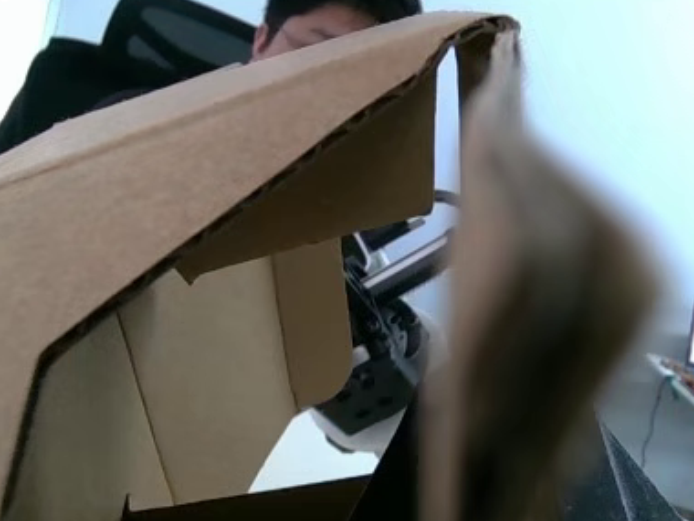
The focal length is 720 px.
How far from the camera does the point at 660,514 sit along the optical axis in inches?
2.51

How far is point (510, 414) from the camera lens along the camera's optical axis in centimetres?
7.3

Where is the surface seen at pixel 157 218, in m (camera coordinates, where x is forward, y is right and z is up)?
(0.054, -0.013, 0.003)

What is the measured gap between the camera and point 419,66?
66 millimetres

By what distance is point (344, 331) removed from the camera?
0.242m

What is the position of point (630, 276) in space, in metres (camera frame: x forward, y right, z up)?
(0.078, 0.032, -0.002)

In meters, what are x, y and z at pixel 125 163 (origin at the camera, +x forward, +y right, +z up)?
(0.058, -0.017, 0.007)

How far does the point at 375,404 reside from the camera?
300 millimetres

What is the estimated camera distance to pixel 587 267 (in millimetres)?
79

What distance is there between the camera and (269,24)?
3.087 feet

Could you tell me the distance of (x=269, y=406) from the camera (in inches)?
8.68

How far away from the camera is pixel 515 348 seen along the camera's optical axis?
77 mm
